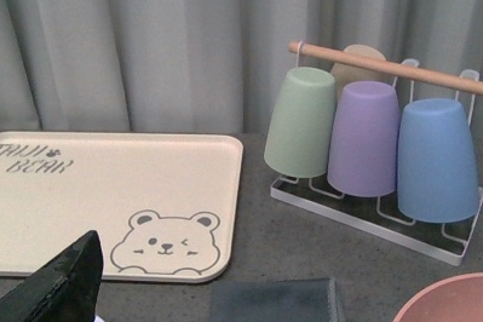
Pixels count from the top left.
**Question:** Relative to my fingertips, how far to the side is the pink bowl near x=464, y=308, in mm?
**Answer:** Right by 151mm

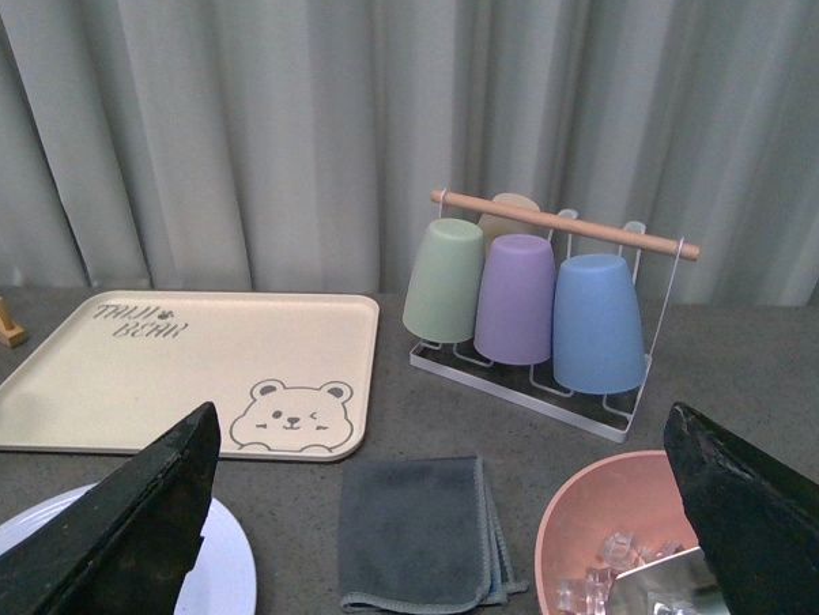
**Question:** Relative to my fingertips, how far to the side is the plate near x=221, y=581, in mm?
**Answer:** Left by 120mm

